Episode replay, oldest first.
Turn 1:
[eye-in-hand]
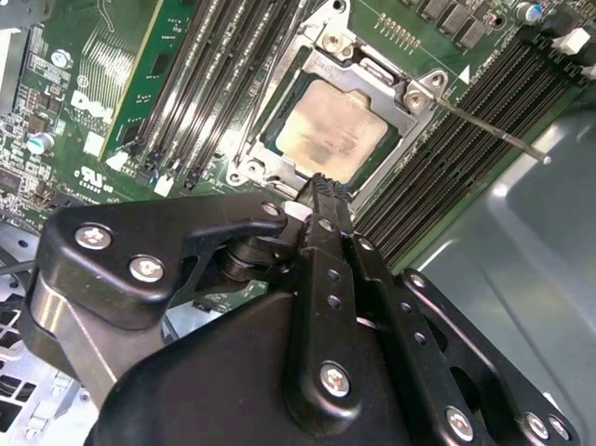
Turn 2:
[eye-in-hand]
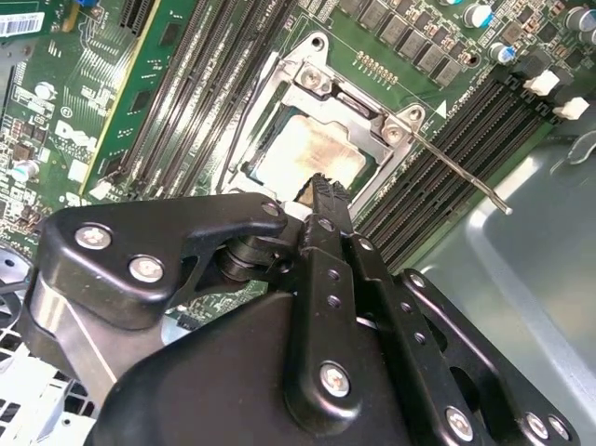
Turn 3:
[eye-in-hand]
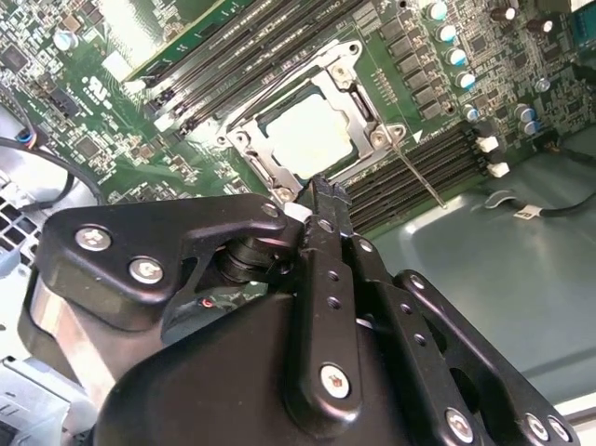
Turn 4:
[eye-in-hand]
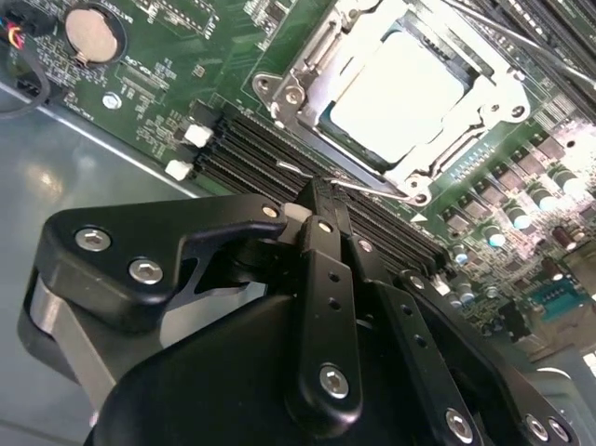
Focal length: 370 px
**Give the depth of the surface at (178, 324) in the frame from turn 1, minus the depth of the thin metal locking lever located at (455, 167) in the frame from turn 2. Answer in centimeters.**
8.9 cm.

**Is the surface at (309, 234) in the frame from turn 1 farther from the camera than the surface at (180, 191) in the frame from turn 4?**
No.

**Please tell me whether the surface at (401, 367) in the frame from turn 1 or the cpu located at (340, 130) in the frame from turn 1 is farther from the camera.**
The cpu located at (340, 130) in the frame from turn 1.

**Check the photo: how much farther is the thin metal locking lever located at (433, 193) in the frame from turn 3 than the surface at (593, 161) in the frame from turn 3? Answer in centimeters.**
5.1 cm.

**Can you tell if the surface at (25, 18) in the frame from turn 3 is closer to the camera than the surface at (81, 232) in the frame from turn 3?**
No.

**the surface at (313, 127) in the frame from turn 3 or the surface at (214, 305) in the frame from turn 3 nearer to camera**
The surface at (313, 127) in the frame from turn 3.

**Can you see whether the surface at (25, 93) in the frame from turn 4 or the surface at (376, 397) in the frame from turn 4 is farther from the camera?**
The surface at (25, 93) in the frame from turn 4.

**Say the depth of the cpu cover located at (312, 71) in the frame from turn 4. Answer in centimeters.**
14.7 cm.

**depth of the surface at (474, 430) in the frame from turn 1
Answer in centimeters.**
6.6 cm.

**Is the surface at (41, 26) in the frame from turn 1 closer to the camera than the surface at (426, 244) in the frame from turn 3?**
Yes.

